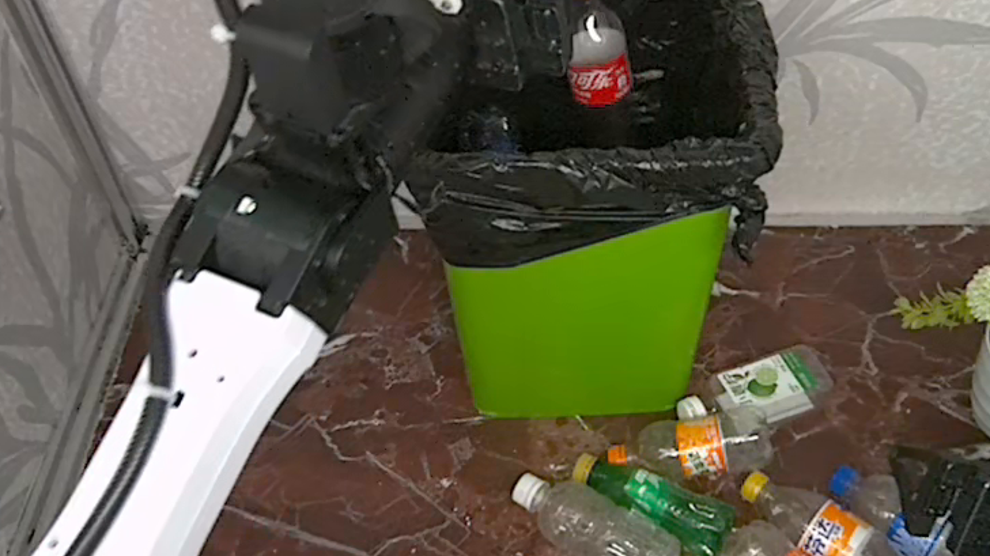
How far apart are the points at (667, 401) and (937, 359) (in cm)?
31.5
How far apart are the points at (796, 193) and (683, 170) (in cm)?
54.3
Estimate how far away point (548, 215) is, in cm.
78.8
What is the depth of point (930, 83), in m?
1.145
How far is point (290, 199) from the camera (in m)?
0.477
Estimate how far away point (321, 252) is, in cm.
47.3
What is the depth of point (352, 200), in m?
0.486
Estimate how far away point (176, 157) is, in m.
1.207
